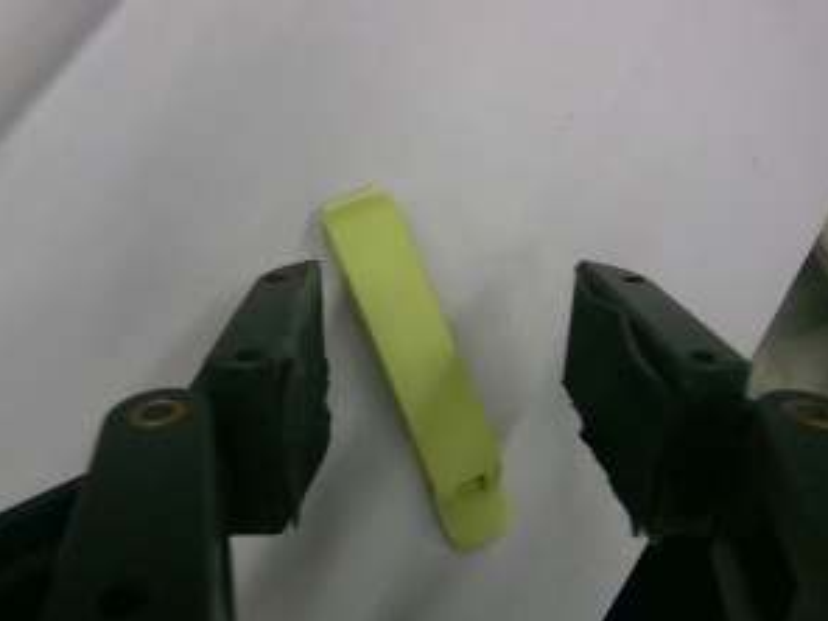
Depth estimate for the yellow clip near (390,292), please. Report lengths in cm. ~10.7 cm
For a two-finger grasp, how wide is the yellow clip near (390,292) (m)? ~0.013 m
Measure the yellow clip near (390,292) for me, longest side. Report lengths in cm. ~6.9 cm
